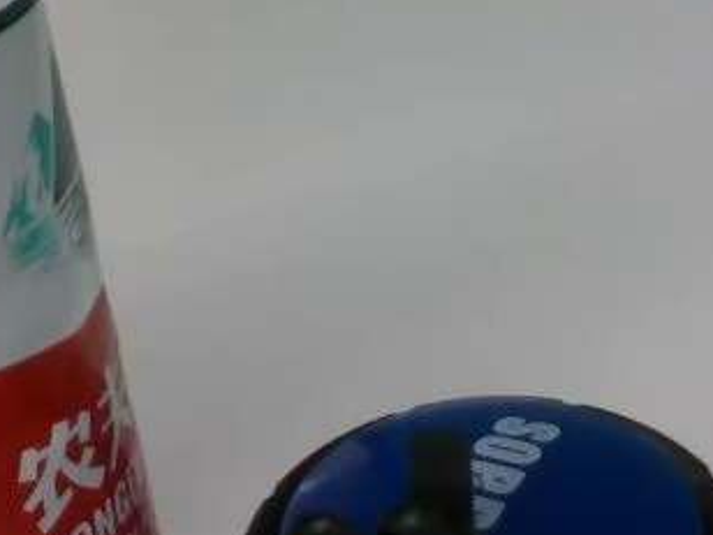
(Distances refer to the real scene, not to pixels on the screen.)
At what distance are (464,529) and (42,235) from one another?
0.194ft

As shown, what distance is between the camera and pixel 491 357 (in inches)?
12.35

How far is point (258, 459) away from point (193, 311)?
0.215 ft

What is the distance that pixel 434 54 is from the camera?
47.8 centimetres

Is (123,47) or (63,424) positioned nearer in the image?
(63,424)

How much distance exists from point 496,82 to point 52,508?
303 millimetres

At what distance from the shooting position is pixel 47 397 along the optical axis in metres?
0.169

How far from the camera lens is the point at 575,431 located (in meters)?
0.223

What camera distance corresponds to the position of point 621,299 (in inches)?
12.93

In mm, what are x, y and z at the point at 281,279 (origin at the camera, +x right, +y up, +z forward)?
(-19, -3, 355)

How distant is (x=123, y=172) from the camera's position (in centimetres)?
42.0

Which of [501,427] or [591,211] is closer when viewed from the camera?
[501,427]

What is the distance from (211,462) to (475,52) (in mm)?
228

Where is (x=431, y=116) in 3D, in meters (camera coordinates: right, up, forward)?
(0.023, 0.047, 0.432)

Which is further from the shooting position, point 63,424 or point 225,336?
point 225,336

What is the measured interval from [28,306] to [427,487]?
51mm

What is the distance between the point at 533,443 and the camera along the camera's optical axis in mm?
218

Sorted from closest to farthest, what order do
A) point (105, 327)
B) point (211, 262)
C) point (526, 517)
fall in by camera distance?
point (105, 327), point (526, 517), point (211, 262)

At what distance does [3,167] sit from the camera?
15.6 cm

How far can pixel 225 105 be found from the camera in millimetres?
459

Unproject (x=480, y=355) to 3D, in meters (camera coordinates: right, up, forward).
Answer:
(0.028, -0.020, 0.314)

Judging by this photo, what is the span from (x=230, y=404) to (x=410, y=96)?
0.171 meters

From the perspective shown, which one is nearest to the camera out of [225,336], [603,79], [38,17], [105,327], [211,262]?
[38,17]
